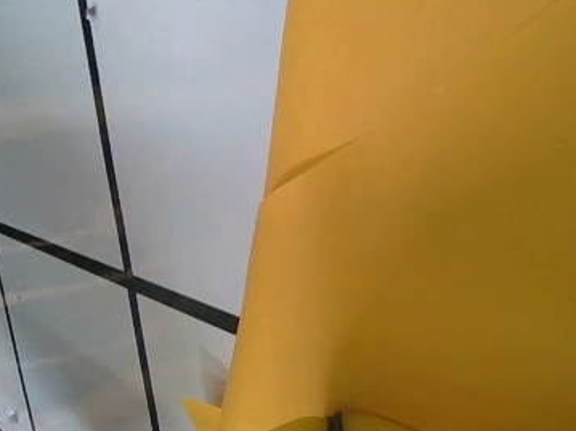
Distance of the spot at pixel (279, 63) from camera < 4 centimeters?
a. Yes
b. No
b
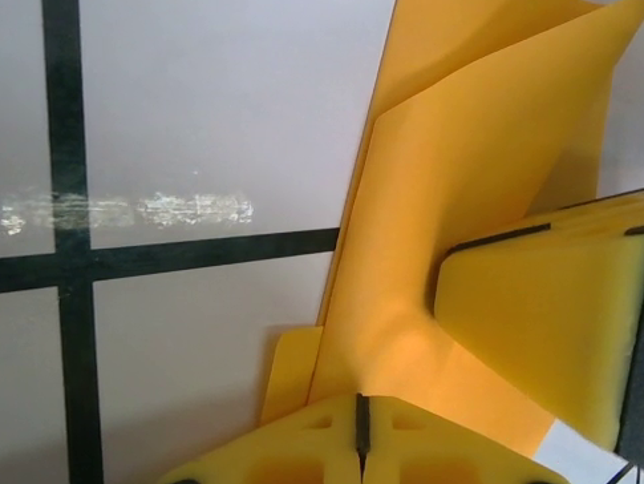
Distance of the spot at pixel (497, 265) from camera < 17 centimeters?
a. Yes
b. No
a
